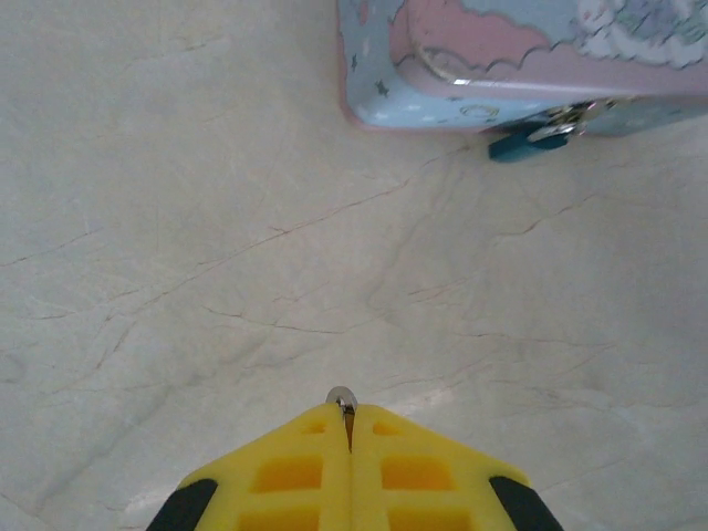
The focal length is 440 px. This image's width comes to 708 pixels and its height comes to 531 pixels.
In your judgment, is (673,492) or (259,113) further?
(673,492)

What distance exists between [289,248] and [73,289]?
8.3 cm

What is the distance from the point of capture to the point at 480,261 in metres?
0.214

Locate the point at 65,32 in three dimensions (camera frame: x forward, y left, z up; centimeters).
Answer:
(15.6, 10.2, 8.5)

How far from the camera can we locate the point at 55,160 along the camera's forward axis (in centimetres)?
15.7

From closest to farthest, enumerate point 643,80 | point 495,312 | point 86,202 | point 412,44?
point 412,44 < point 643,80 < point 86,202 < point 495,312

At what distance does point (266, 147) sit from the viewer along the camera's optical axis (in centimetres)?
17.9

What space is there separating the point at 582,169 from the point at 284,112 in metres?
0.159

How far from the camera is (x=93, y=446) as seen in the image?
16.7cm

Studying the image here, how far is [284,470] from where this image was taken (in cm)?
7.3

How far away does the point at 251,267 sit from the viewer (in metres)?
0.181

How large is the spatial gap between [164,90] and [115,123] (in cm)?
2.2

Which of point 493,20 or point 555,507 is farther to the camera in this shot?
point 555,507

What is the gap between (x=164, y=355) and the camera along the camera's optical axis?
0.173 metres

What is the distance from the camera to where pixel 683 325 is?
0.848 ft

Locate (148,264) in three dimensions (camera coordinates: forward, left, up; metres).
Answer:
(0.169, 0.078, 0.001)

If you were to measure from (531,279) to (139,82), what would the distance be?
0.199m

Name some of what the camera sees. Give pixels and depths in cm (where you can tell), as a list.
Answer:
- key (340, 395)
- padlock (531, 142): 18.6 cm
- tin box (444, 65): 11.9 cm
